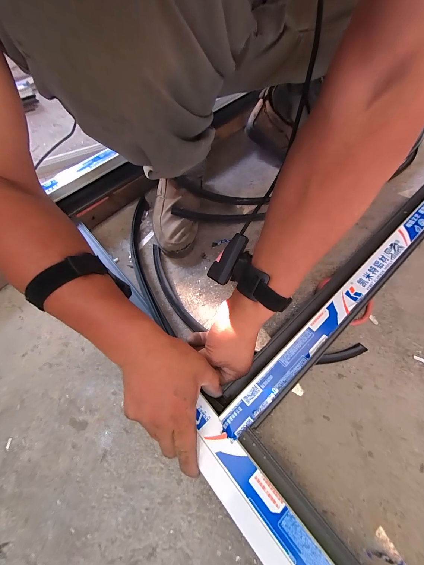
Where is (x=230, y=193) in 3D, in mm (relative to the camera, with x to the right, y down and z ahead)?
(47, -230, 570)

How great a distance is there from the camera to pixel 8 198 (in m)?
0.20

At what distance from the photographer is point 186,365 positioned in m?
0.25

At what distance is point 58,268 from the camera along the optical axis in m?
0.22

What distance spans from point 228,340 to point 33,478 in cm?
36.9

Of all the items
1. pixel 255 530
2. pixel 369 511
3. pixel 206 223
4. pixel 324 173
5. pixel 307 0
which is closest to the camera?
pixel 324 173

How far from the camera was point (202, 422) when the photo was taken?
0.26 meters

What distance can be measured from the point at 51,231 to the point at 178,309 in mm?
243

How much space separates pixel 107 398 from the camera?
0.37 metres

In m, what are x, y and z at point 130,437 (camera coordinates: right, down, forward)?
(-0.127, 0.242, 0.344)

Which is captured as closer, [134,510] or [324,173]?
[324,173]

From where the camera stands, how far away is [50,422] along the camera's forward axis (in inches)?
14.11

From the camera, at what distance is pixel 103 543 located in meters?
0.29

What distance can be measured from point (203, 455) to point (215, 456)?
1.3 cm

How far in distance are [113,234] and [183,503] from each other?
0.52 meters

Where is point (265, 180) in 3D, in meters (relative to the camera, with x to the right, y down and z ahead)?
(0.146, -0.278, 0.600)

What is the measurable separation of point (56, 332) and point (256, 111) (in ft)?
2.24

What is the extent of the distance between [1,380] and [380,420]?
2.086 feet

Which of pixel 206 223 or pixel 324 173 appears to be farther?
pixel 206 223

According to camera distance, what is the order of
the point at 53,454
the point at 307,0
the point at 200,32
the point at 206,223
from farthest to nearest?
the point at 206,223 > the point at 53,454 > the point at 307,0 > the point at 200,32

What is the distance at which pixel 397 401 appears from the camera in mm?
350

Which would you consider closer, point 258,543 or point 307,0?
point 258,543

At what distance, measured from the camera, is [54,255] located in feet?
0.72
